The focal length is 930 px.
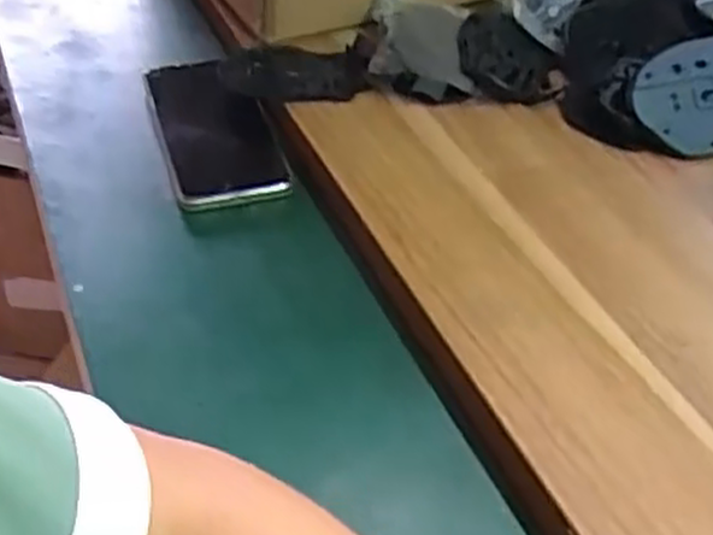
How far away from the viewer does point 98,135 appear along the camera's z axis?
2.185 feet

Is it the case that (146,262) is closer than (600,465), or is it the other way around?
(600,465)

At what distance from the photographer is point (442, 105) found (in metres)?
0.65

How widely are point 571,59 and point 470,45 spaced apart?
0.244ft

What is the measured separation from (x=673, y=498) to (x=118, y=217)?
0.35 m

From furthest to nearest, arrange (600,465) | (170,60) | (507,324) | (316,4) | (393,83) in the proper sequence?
(316,4) > (170,60) > (393,83) > (507,324) > (600,465)

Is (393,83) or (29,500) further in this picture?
(393,83)

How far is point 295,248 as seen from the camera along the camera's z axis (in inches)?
22.53

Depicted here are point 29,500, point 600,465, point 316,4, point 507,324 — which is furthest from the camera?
point 316,4

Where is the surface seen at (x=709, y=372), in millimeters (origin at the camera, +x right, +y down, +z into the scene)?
(177, 53, 489)

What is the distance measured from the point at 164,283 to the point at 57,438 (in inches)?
9.99

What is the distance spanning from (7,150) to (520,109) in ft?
2.37

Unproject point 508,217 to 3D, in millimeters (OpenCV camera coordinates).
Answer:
(89, -30, 558)

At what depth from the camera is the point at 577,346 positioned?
0.49 meters

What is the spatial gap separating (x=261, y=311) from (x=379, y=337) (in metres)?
0.07

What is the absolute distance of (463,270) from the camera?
0.53 metres

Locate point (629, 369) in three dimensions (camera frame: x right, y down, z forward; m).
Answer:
(0.137, 0.051, 0.485)

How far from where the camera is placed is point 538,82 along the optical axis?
669 millimetres

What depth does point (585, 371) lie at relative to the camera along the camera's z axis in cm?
48.1

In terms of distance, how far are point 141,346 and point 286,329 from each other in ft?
0.27

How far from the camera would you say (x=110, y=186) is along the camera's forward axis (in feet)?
1.97

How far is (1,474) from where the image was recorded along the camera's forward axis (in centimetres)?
26.7

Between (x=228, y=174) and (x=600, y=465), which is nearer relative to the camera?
(x=600, y=465)
